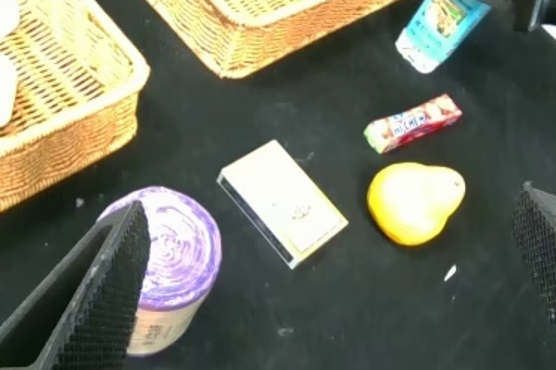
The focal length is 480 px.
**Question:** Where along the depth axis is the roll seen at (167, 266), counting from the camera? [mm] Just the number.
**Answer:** 228

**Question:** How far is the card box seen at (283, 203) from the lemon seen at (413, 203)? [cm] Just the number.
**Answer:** 10.8

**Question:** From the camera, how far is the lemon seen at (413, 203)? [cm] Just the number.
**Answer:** 40.0

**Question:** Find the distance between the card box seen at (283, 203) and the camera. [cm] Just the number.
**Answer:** 38.6

